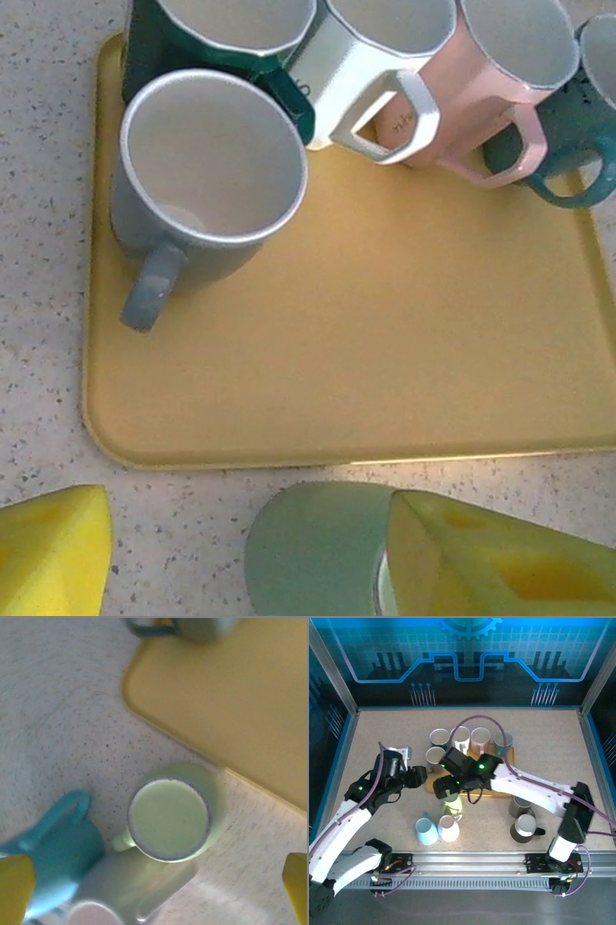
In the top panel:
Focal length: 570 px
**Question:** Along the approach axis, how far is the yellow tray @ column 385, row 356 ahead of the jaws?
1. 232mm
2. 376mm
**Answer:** 1

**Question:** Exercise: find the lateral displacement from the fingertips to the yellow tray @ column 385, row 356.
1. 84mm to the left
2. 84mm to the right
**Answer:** 2

